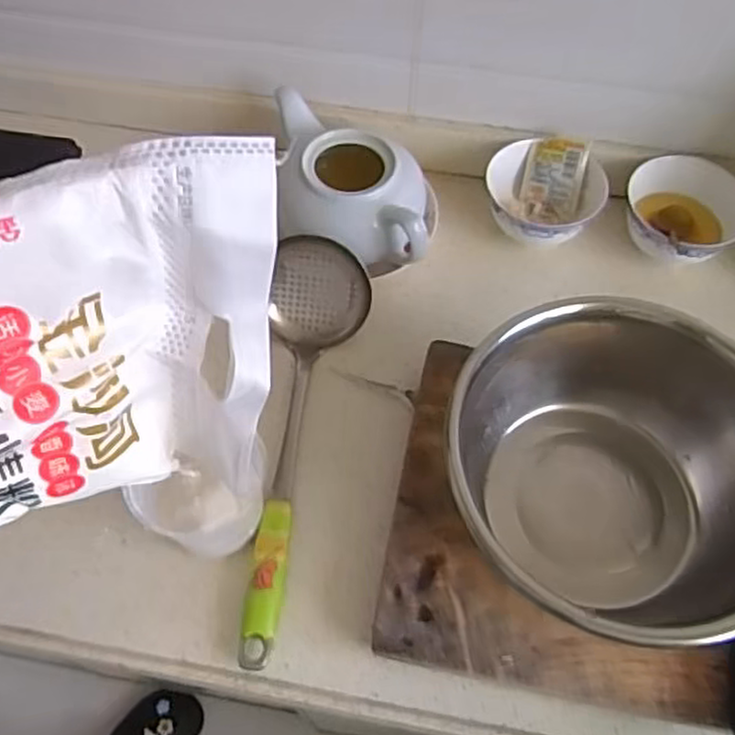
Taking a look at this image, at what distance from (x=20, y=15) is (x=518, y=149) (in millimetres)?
505

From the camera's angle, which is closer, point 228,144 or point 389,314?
point 228,144

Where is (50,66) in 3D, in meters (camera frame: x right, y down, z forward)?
(-0.314, -0.299, 0.705)

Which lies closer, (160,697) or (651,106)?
(651,106)

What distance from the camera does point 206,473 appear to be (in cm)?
52.4

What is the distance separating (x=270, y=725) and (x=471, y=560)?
79.3cm

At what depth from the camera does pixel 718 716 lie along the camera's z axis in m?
0.460

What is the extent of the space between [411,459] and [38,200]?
1.092 feet

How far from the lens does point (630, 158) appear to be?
0.695 m

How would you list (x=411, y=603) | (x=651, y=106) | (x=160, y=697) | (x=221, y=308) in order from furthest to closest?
(x=160, y=697)
(x=651, y=106)
(x=411, y=603)
(x=221, y=308)

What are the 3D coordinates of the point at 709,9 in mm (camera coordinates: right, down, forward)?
(287, -300, 594)

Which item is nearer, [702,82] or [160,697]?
[702,82]

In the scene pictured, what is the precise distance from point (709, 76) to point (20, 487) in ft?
2.090

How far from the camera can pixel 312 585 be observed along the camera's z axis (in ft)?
1.772

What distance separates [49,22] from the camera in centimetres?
69.2

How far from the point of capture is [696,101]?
25.42 inches

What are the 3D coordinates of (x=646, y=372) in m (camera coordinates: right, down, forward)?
(0.206, 0.004, 0.523)

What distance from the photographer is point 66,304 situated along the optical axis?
34.3 cm

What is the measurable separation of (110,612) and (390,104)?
0.526 m

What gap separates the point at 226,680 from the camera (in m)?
0.500

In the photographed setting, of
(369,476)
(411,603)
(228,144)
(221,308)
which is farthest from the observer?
(369,476)

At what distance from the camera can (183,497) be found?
51.0cm

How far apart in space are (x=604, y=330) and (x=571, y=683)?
245 mm
